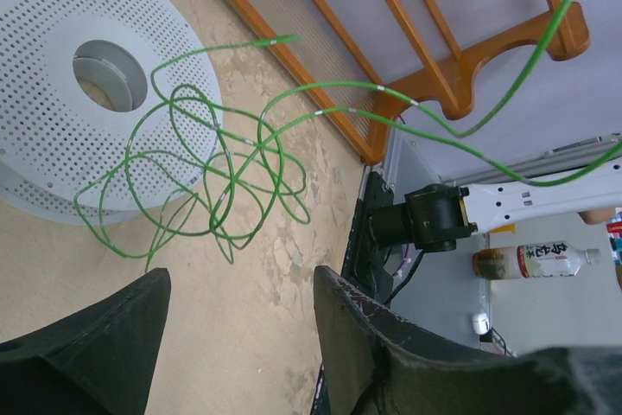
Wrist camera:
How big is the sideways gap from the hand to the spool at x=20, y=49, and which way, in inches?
Left: 5.5 inches

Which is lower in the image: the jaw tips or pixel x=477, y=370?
Pixel x=477, y=370

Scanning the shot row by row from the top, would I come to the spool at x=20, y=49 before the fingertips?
Yes

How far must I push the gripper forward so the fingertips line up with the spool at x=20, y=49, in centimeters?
14.4 centimeters

